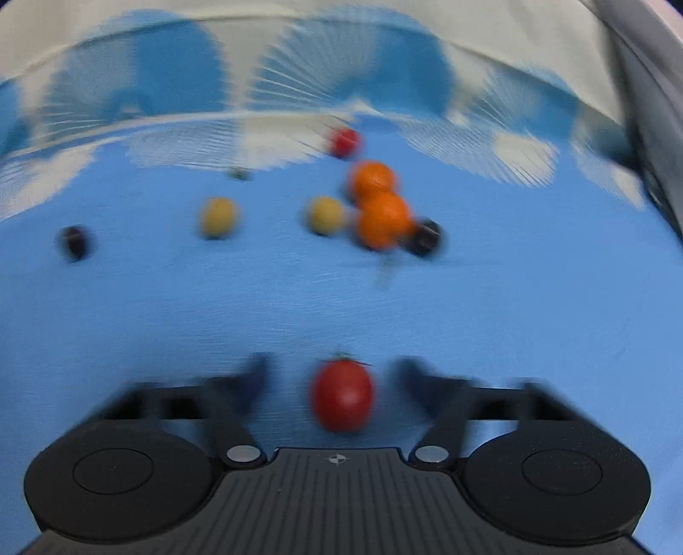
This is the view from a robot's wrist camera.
check: width of the red tomato near (x=341, y=394) < 18 mm? Write 1 for yes and 0 for no.

0

Which object lies further away from the lens, the red tomato near (x=341, y=394) or the pale sheet near (x=298, y=38)?

It's the pale sheet.

how far apart the red tomato near (x=341, y=394) and the pale sheet near (x=298, y=38)

378 mm or so.

